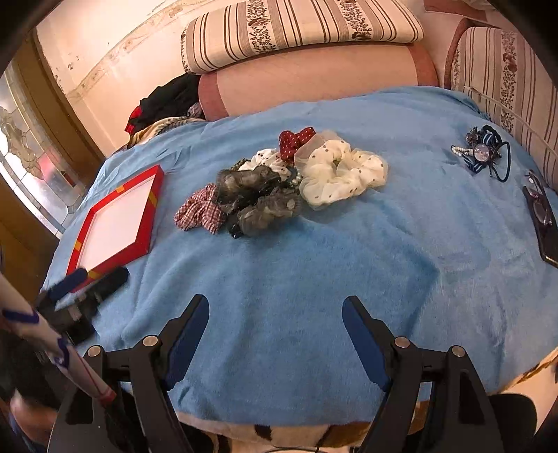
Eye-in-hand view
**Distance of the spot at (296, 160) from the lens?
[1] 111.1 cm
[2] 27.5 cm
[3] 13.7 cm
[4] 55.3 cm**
[2]

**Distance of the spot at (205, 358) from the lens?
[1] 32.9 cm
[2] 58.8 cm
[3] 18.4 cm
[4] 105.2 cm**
[3]

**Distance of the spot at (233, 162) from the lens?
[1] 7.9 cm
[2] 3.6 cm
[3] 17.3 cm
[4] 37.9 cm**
[4]

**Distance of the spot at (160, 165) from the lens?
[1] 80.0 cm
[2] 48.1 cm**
[2]

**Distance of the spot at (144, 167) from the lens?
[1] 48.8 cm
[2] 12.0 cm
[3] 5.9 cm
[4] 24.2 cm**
[1]

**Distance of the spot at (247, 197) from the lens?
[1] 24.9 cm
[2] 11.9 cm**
[1]

